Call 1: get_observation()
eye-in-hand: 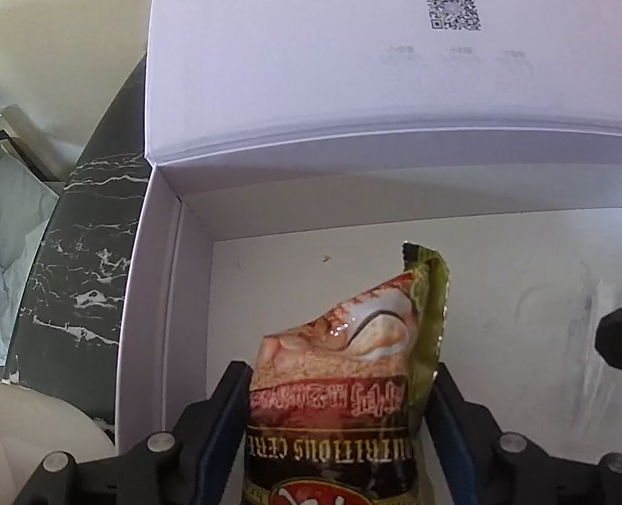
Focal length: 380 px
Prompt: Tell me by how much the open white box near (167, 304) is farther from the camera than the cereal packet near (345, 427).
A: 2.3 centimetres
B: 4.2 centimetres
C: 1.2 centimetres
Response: B

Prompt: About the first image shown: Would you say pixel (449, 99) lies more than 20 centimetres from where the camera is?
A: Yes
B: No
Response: B

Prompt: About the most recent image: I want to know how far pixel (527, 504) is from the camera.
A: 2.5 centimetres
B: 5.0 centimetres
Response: B

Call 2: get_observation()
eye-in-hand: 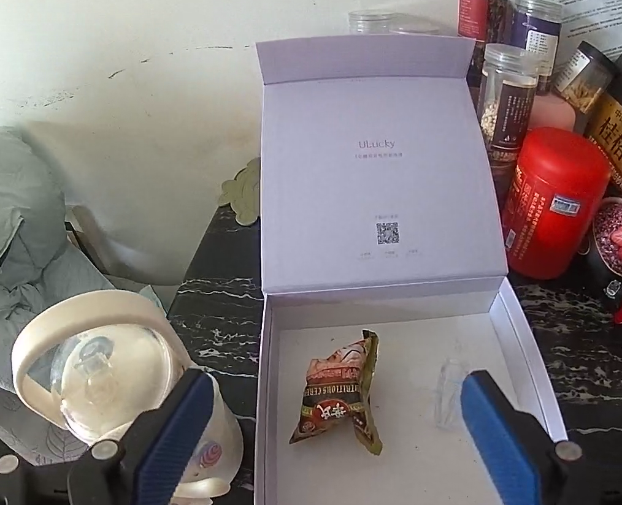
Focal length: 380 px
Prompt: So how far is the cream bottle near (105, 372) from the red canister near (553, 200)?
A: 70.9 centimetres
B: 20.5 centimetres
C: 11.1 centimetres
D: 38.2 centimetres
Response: D

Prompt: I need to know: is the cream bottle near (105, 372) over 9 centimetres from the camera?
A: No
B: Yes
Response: B

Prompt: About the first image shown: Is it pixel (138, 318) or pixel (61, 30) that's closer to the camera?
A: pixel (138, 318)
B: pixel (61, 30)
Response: A

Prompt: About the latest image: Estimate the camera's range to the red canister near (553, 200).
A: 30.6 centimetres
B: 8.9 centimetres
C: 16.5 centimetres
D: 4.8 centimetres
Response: A

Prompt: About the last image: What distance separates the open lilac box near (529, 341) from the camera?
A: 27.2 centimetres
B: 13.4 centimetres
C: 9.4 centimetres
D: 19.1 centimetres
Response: A

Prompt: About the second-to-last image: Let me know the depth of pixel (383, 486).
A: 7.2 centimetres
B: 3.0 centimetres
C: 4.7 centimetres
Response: A

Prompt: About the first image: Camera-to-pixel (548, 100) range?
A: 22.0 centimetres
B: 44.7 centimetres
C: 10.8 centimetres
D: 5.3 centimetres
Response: C

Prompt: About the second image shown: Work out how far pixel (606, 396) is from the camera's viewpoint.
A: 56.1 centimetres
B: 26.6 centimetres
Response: B

